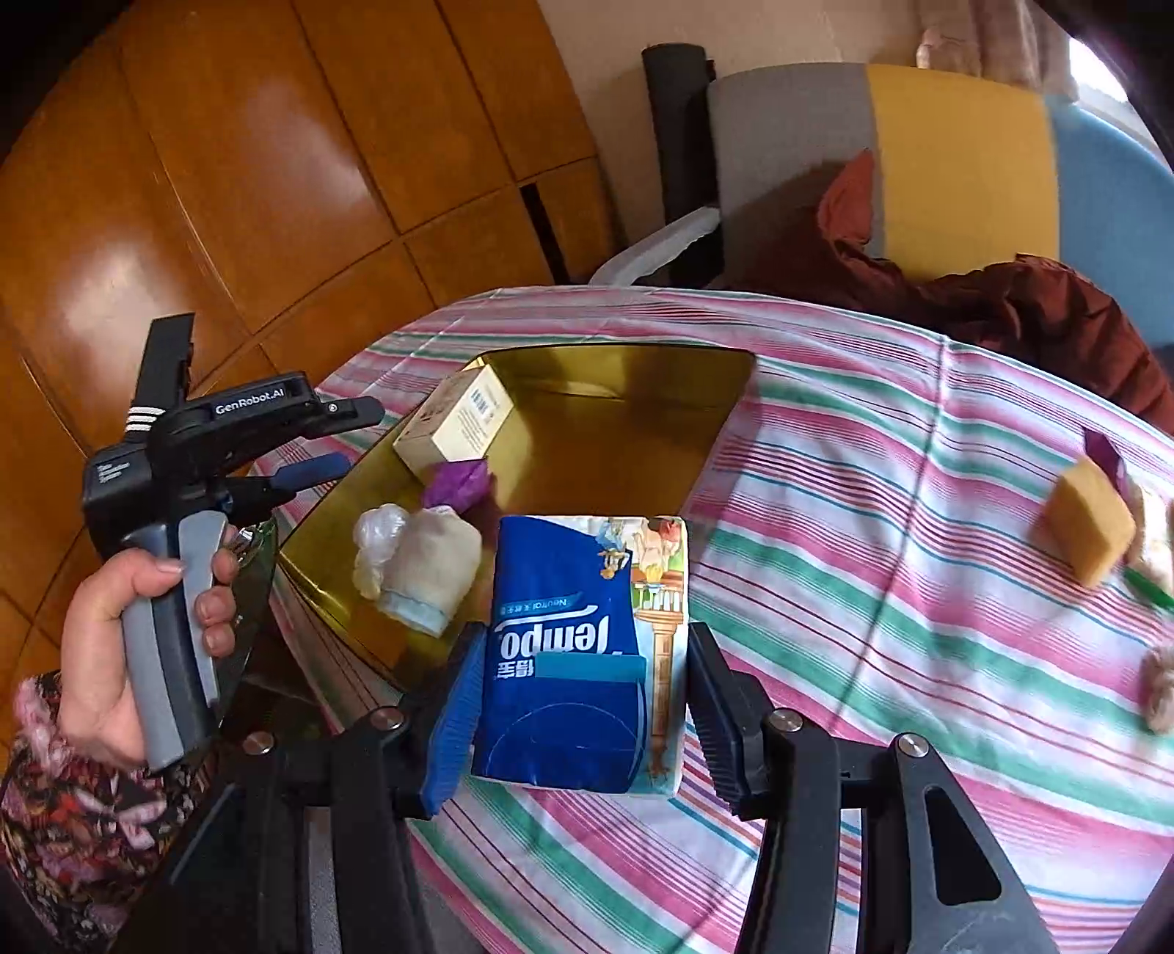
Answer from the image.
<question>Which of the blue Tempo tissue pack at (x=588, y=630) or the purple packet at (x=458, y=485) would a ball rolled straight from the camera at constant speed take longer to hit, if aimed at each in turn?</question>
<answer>the purple packet</answer>
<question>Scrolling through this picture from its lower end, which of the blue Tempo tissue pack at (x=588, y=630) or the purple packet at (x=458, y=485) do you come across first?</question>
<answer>the blue Tempo tissue pack</answer>
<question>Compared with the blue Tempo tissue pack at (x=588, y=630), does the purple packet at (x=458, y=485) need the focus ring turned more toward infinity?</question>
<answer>yes</answer>
